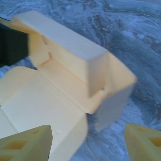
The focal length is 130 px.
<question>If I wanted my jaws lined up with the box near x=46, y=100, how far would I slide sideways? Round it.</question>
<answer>Left by 3 inches</answer>
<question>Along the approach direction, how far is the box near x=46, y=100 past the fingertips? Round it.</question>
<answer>5 inches</answer>
